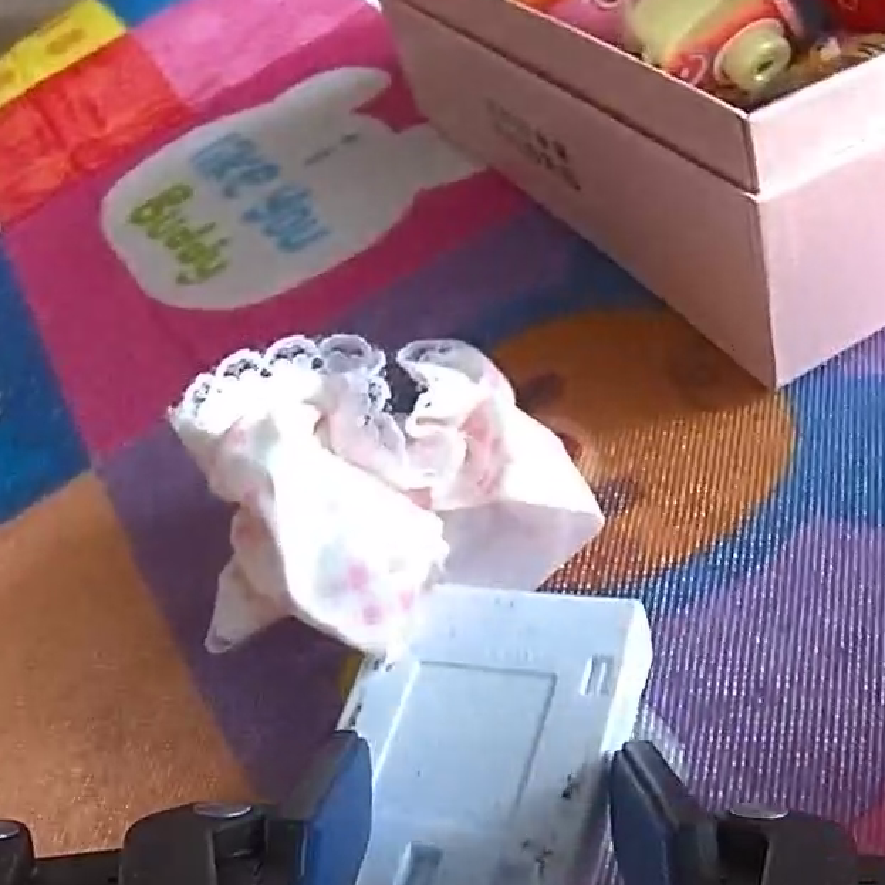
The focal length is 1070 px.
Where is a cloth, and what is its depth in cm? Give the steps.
Pixel: (365, 502)
Edge pixels: (236, 514), (570, 461)
Apparent span = sqrt((570 - 236)^2 + (514 - 461)^2) = 338 px
Physical span ≈ 6.4 cm
Distance from the camera = focal length * physical span / apparent span = 1070 * 6.4 / 338 = 20.3 cm
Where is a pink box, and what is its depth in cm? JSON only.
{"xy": [791, 226], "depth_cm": 20.1}
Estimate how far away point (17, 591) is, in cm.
25.0
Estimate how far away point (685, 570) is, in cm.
20.6
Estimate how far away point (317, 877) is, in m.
0.10
